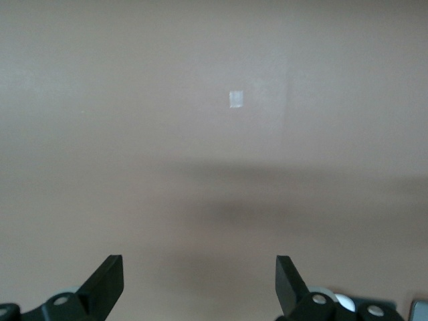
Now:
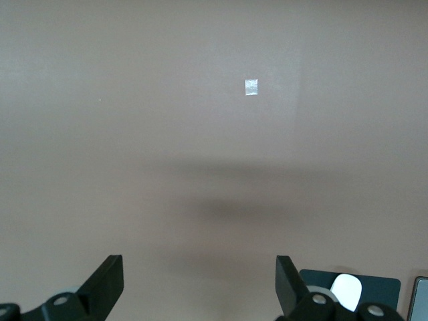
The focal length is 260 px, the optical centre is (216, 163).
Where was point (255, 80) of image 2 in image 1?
[240, 92]
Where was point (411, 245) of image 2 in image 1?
[407, 265]
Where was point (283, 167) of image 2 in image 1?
[271, 182]
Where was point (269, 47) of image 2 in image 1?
[253, 57]
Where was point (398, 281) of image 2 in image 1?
[394, 303]
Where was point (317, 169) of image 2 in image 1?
[306, 184]
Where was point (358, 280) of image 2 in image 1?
[351, 301]
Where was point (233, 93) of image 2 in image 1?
[217, 105]
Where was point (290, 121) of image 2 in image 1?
[277, 134]
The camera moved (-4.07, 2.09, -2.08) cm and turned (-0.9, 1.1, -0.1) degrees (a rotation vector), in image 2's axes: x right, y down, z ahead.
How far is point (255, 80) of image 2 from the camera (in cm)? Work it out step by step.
In image 1: (240, 92)
Lens distortion: small
Without the rotation = (240, 92) rotated by (0.9, -1.1, 0.1) degrees = (235, 88)
Shift in x = 235 - 255 = -20 px
Pixels from centre = 235 - 216 = 19 px
Depth = (focal length * move right - pixels from centre * move ahead) / shift = (260 * (-4.07) - 19 * (-2.08)) / (-20) = (-1058.2 - (-39.52)) / (-20) = -1018.68 / (-20) = 50.9 cm
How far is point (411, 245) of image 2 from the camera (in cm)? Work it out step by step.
In image 1: (407, 265)
Lens distortion: small
Without the rotation = (407, 265) rotated by (0.9, -1.1, 0.1) degrees = (398, 259)
Shift in y = 259 - 245 = 14 px
Pixels from centre = 259 - 163 = 96 px
Depth = (focal length * move down - pixels from centre * move ahead) / shift = (260 * 2.09 - 96 * (-2.08)) / 14 = (543.4 - (-199.68)) / 14 = 743.08 / 14 = 53.1 cm
